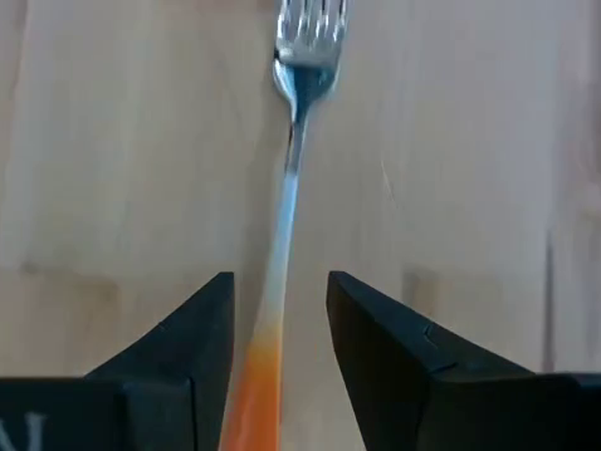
Determine the axial distance between the fingertips and the red fork at (286, 215).
Answer:
The fingertips would draw even with the red fork at (286, 215) after a forward move of 0.025 m.
Verify: TCP axis passes within 0.03 m of the red fork at (286, 215). Return a boolean.
Answer:
True
